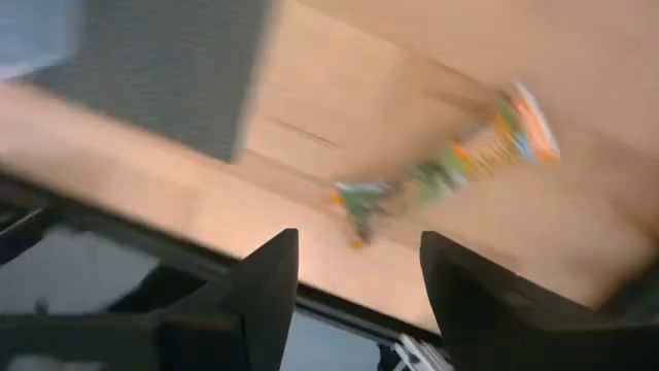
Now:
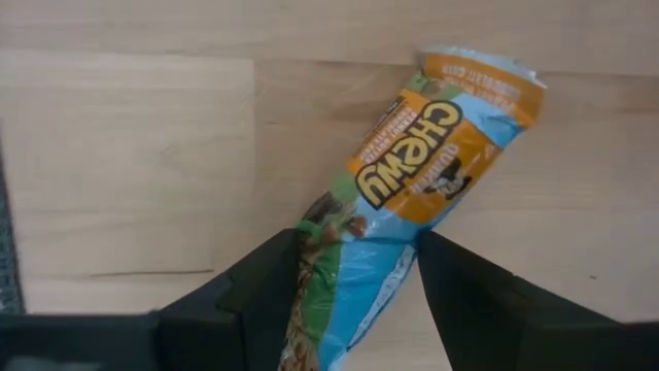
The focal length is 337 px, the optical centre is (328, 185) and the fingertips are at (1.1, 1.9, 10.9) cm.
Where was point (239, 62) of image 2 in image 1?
[392, 46]
